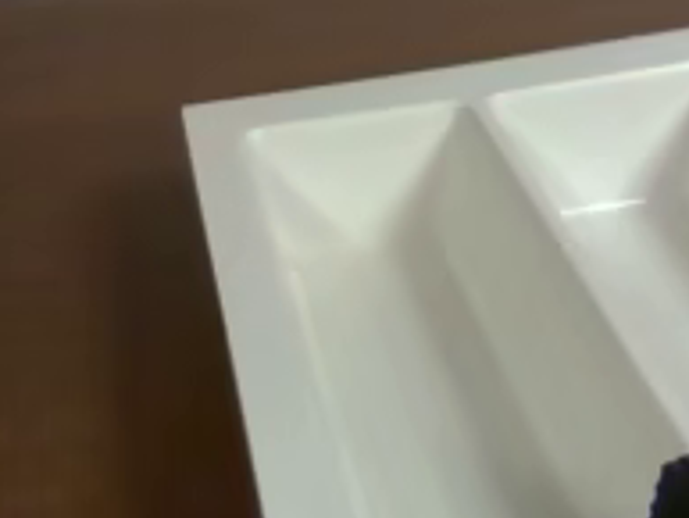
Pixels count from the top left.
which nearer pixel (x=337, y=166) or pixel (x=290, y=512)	pixel (x=290, y=512)
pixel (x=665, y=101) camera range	40 cm
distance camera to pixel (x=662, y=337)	38 cm
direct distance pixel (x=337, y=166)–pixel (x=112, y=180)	10 cm
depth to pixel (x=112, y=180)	45 cm
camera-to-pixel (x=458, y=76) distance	40 cm
